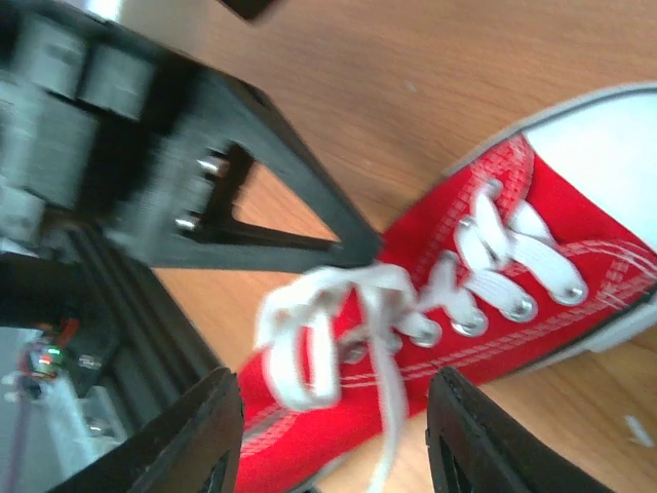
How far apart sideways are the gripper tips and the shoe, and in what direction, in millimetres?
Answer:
Right: 62 millimetres.
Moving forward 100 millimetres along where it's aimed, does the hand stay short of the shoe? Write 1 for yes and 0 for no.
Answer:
0
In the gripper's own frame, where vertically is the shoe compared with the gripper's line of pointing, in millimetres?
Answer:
Up: 7 millimetres.
